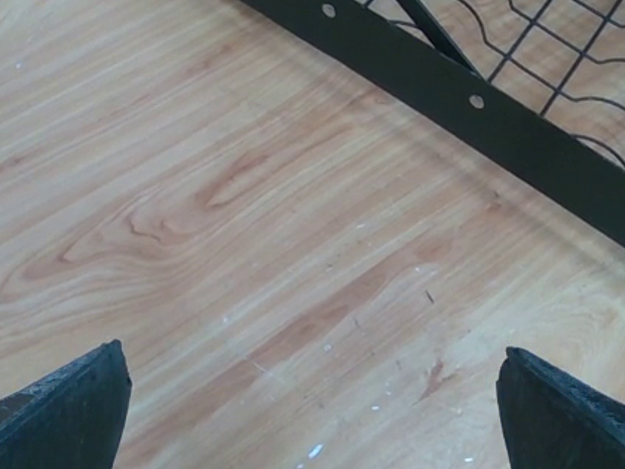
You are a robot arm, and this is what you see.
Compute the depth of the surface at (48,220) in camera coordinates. It's roughly 35.8 cm from the lens.
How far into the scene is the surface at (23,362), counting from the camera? 32.5 cm from the camera.
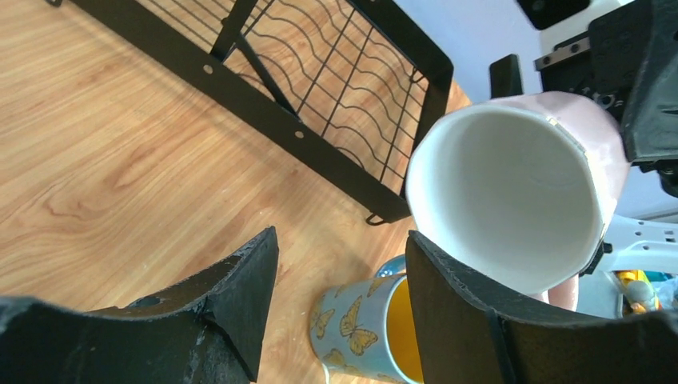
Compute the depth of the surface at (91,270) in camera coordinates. It's roughly 25.2 cm from the lens.
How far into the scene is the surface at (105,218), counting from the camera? 26.6 cm from the camera.
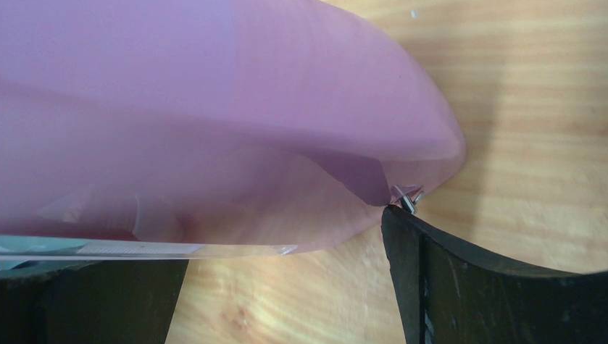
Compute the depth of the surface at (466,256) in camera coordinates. It's roughly 8.2 cm from the lens.
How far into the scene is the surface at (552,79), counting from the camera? 15.3 cm from the camera.
